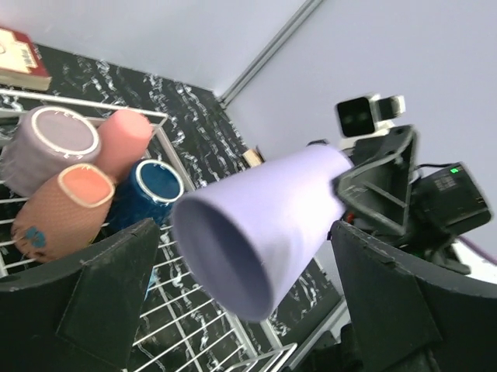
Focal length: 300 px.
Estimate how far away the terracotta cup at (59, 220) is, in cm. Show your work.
Real size ≈ 12.2 cm
Opposite edges: (25, 255), (105, 175)
Size in pixels = √((105 − 25)² + (255 − 175)²) = 113 px
Distance from the camera = focal length × real size / size in pixels = 300 × 12.2 / 113 = 32.4 cm
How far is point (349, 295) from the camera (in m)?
0.125
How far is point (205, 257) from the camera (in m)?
0.198
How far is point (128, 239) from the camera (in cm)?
11.2
